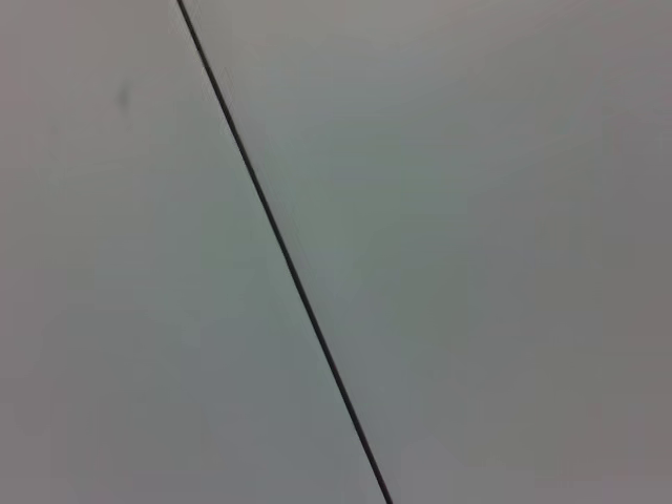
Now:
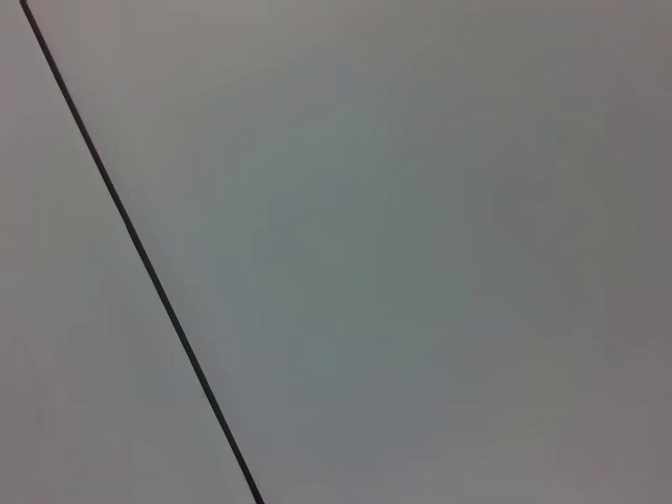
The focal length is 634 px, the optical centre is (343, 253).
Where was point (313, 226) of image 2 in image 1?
[464, 269]
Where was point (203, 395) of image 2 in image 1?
[353, 429]
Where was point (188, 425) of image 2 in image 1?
[339, 457]
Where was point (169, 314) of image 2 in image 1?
[324, 348]
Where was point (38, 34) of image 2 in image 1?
[216, 86]
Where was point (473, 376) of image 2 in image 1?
[630, 431]
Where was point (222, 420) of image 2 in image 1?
[371, 455]
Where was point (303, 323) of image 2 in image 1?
[452, 365]
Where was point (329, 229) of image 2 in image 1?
[480, 272]
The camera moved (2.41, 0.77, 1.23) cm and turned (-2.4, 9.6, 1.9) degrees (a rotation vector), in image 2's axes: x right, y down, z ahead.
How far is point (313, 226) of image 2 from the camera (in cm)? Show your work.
Match in image 1: (464, 269)
Lens distortion: small
Without the rotation = (464, 269) rotated by (2.4, -9.6, -1.9) degrees = (356, 240)
Shift in x = 356 - 313 = 43 px
Pixels from centre = 356 - 343 = 13 px
Depth = (focal length * move right - pixels from centre * move ahead) / shift = (634 * 2.41 - 13 * 1.23) / 43 = (1527.94 - 15.99) / 43 = 1511.95 / 43 = 35.2 cm
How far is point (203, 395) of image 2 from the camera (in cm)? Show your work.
Match in image 1: (353, 429)
Lens distortion: small
Without the rotation = (353, 429) rotated by (2.4, -9.6, -1.9) degrees = (252, 404)
Shift in x = 252 - 203 = 49 px
Pixels from centre = 252 - 343 = -91 px
Depth = (focal length * move right - pixels from centre * move ahead) / shift = (634 * 2.41 - (-91) * 1.23) / 49 = (1527.94 - (-111.93)) / 49 = 1639.87 / 49 = 33.5 cm
